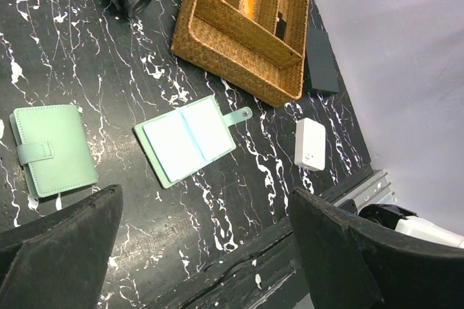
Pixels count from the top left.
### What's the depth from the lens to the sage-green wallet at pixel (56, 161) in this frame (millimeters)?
About 325 mm.

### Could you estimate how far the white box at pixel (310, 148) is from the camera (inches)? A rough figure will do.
About 23 in.

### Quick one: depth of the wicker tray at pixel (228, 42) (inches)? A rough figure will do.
About 21 in.

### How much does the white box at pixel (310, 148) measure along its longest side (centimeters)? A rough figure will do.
About 11 cm.

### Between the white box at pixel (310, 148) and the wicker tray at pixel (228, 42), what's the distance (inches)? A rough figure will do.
About 11 in.

